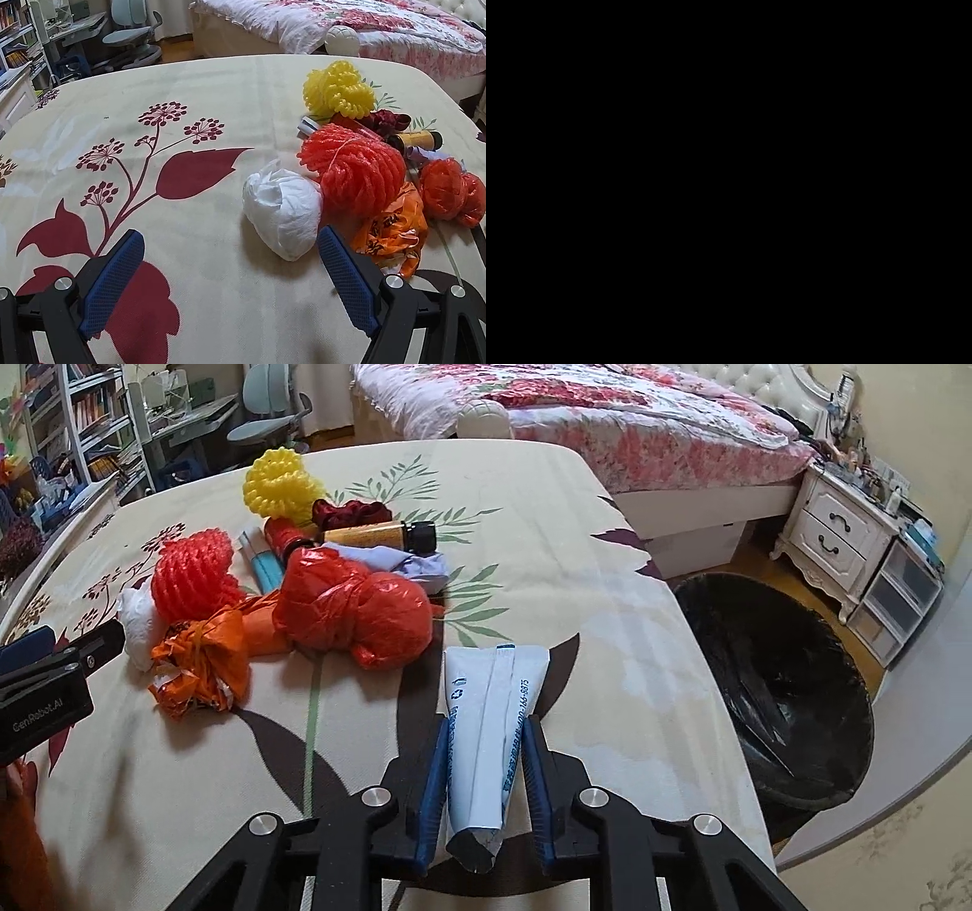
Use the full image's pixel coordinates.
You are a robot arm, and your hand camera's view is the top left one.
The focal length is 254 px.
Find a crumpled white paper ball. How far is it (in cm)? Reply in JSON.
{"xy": [283, 212], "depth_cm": 13.3}
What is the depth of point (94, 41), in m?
2.182
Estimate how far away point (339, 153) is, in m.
0.137
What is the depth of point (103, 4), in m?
2.095
